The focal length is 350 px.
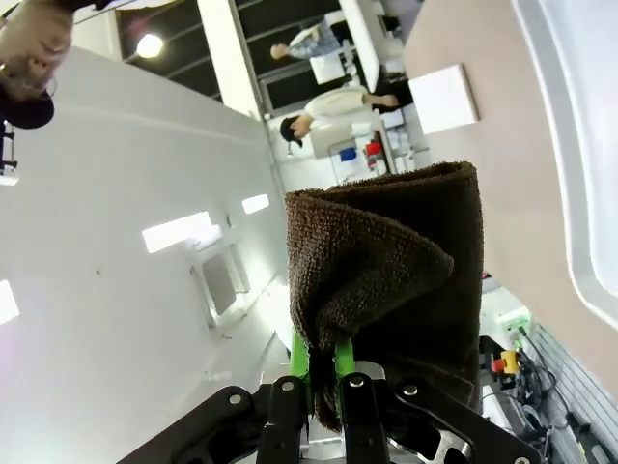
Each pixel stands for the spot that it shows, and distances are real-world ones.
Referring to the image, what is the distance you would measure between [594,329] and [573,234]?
126mm

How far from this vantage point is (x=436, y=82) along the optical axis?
1.882 feet

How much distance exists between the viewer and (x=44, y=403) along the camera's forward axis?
3.774ft

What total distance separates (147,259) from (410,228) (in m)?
2.41

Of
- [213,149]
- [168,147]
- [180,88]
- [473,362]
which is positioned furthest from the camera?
[213,149]

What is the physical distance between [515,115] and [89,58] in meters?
2.64

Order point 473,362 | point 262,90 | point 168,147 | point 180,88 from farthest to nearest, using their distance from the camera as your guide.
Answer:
point 262,90
point 180,88
point 168,147
point 473,362

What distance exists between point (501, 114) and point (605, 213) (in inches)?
9.99

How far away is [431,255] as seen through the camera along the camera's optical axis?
11.5cm

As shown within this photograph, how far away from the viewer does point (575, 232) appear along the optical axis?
293 mm

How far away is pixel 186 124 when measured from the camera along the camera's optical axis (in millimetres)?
3239

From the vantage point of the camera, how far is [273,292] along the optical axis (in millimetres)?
4331

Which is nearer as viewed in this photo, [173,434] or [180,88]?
[173,434]

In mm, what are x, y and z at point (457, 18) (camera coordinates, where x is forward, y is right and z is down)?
(467, 244, -362)

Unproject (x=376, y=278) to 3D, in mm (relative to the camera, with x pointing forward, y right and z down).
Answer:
(120, 23, 14)

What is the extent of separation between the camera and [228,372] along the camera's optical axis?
2797 millimetres

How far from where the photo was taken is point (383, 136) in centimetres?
217.9

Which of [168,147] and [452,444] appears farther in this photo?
[168,147]

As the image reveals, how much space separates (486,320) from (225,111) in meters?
4.22

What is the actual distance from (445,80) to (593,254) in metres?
0.41

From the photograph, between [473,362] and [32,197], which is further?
[32,197]

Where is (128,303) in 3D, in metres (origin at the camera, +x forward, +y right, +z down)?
(1.945, -1.102, 0.393)

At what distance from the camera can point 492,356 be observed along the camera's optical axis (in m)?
0.98
